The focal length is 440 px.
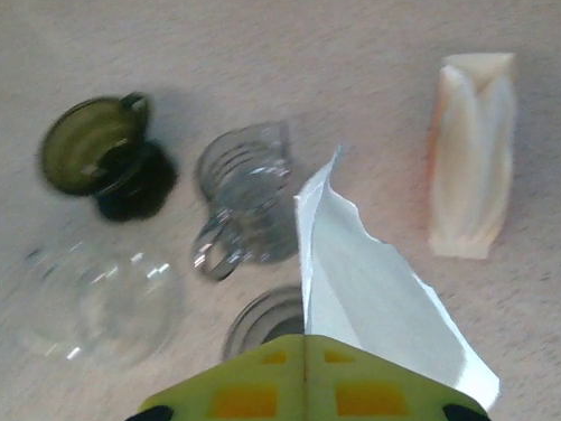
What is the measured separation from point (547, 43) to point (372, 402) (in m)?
0.503

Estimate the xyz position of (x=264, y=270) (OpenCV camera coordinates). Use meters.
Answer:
(-0.014, 0.055, 0.409)

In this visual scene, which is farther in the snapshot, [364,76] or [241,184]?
[364,76]

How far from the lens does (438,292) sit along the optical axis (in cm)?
37.1

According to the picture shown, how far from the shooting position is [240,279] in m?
0.410

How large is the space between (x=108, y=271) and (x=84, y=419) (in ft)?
0.428

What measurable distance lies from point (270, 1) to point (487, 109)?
0.342m

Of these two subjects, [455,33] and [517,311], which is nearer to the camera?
[517,311]

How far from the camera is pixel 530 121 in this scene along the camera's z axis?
41.3cm

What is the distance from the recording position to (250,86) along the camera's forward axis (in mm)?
495

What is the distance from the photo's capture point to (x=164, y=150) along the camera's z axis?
0.482 meters

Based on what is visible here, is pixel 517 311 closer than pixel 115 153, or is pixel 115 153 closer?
pixel 517 311

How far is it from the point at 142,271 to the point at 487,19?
1.495ft

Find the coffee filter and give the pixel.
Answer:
(371, 291)

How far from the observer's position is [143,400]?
0.385 m

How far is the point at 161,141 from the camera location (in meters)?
0.490

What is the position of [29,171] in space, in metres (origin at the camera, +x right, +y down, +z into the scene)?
(-0.286, -0.044, 0.508)

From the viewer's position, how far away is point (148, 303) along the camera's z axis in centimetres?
41.8
